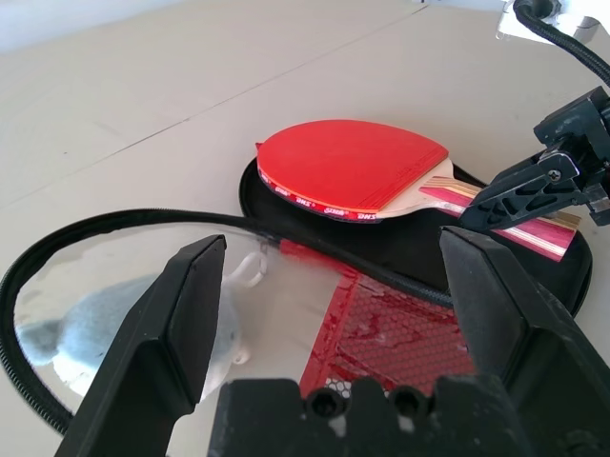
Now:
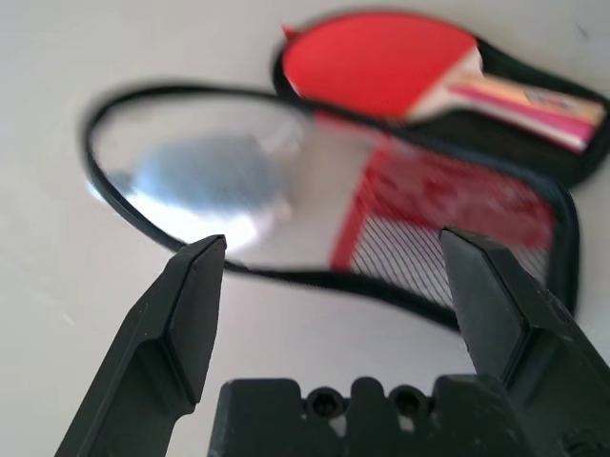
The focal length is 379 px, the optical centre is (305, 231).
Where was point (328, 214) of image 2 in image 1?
[289, 361]
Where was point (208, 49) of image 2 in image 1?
[180, 167]
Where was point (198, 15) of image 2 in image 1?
[175, 133]
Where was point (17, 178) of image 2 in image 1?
out of view
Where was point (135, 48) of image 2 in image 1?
[108, 164]
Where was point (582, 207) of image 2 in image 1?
hidden
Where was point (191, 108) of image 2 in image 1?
[154, 230]
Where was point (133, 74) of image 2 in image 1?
[101, 192]
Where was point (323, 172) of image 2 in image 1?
[286, 309]
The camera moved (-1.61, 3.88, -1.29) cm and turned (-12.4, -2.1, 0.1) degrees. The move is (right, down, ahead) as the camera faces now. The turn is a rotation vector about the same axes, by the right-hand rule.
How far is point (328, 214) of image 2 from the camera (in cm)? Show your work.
Match in image 1: (289, 361)
Lens distortion: small
Without the rotation = (289, 361) rotated by (12.4, 2.1, -0.1) degrees = (304, 274)
Parallax in y = 274 - 214 = 60 px
Pixels from centre = 274 - 231 = 43 px
Depth = (focal length × move down - pixels from centre × move ahead) / parallax = (379 × 3.88 - 43 × (-1.29)) / 60 = (1470.52 - (-55.47)) / 60 = 1525.99 / 60 = 25.4 cm
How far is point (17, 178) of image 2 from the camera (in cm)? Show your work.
Match in image 1: out of view, so can't triangulate
Depth by eye ≈ 29.2 cm
